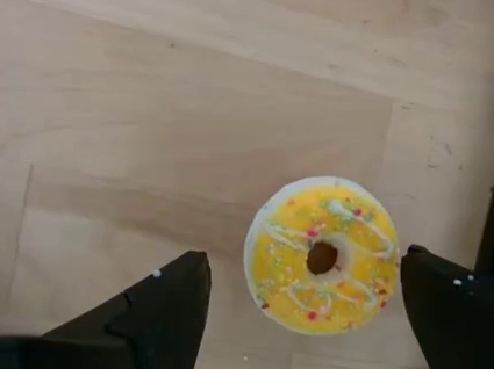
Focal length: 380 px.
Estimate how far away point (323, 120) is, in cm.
12.5
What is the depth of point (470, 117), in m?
0.13
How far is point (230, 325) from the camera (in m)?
0.12
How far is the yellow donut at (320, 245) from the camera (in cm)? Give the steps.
Physical size ≈ 4.6 cm
Edge pixels: (321, 176), (321, 333)
Size in pixels = 333 - 176 = 157 px
Depth = focal length · physical size / size in pixels = 380 · 4.6 / 157 = 11.1 cm
